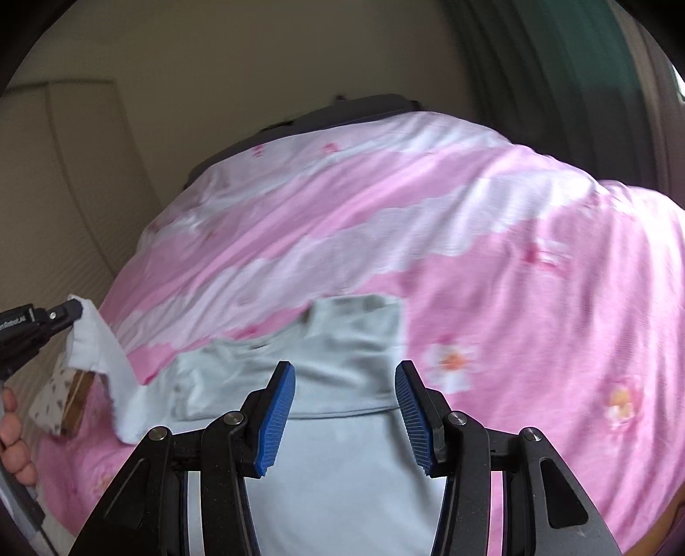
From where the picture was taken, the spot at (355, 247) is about 0.390 m away.
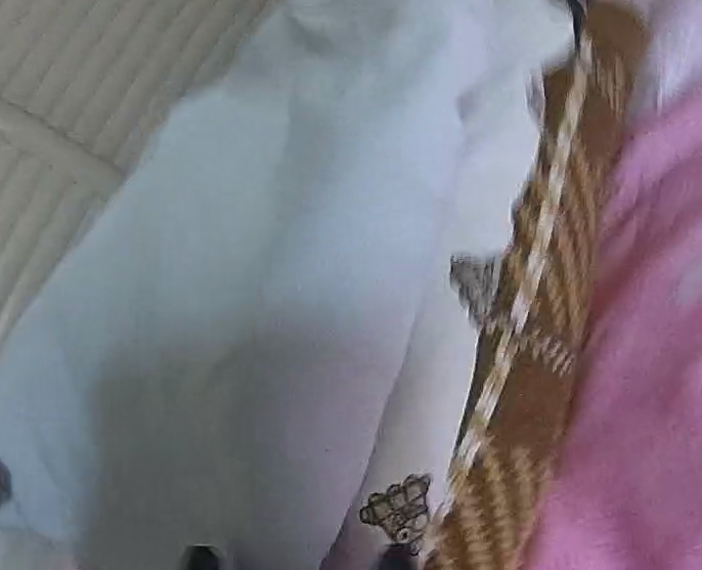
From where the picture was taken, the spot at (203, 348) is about 0.161 m away.
